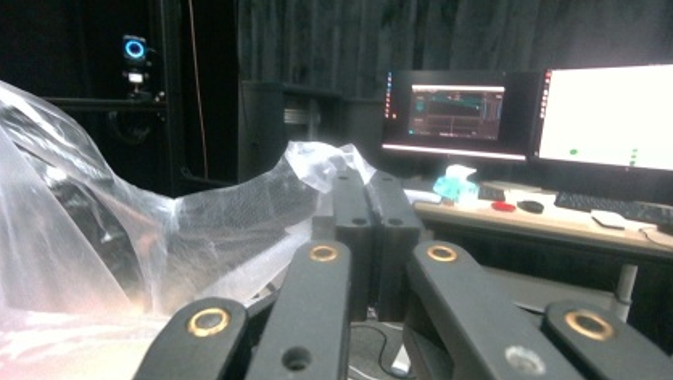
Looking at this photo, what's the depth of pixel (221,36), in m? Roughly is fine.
1.3 m
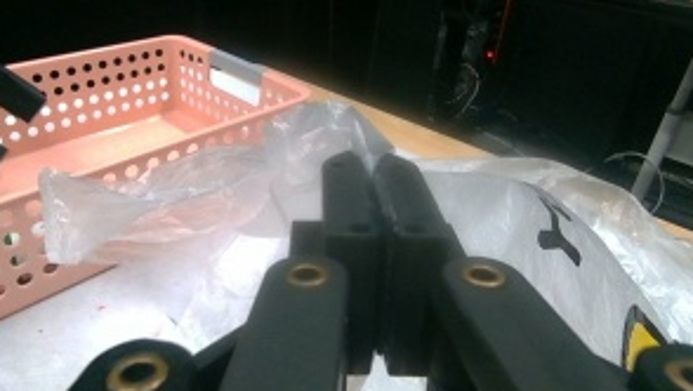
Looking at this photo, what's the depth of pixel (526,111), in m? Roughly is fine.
2.0 m
